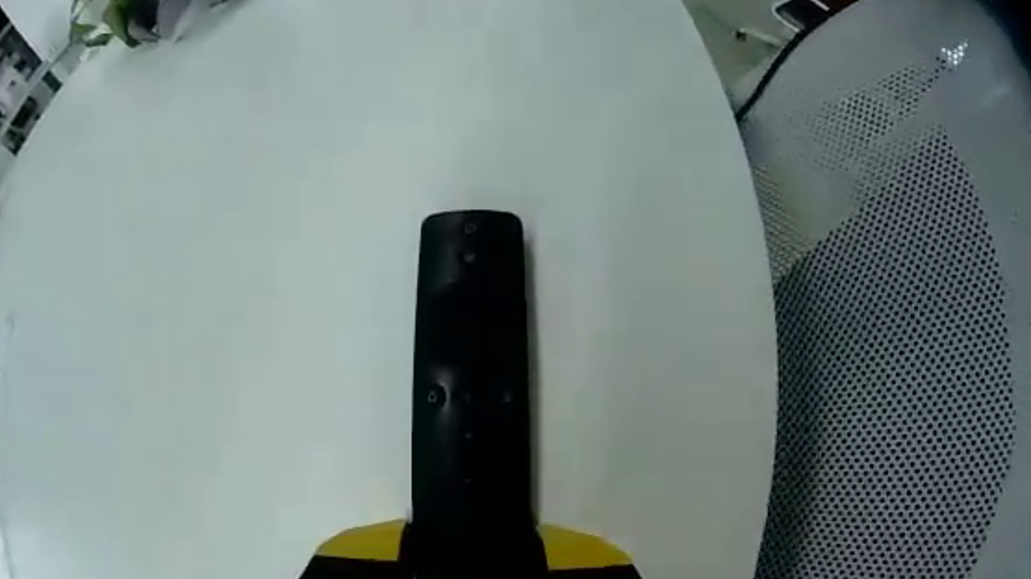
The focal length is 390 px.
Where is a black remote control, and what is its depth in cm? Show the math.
Location: (470, 409)
Opposite edges: (412, 427), (529, 427)
Size in the image = 529 - 412 = 117 px
Physical size ≈ 3.5 cm
Distance from the camera = focal length * physical size / size in the image = 390 * 3.5 / 117 = 11.7 cm
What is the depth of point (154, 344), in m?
0.152
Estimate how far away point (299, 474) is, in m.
0.135
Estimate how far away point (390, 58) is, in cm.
19.3
